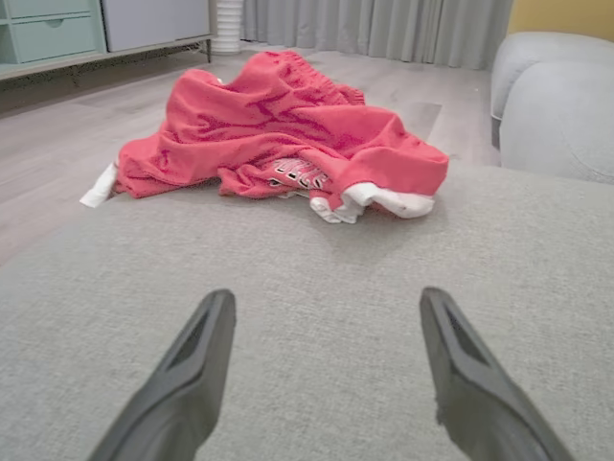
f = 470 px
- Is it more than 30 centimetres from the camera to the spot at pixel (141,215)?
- Yes.
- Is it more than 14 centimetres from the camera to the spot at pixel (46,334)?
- Yes.
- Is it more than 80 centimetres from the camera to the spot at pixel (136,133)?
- Yes.
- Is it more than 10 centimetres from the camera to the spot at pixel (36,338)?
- Yes.
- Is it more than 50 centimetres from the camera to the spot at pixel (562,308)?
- No.
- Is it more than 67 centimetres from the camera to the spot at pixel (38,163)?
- Yes.
